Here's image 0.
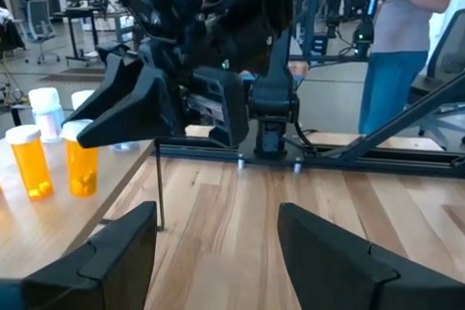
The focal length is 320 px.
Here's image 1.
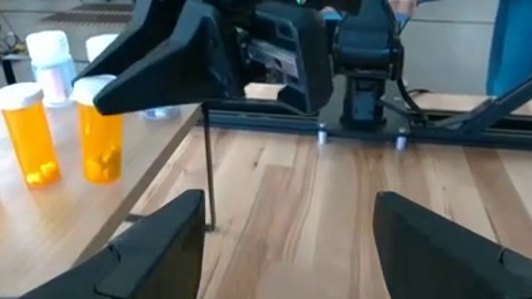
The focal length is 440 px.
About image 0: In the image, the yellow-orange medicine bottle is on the left.
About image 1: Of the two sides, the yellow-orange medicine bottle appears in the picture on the left.
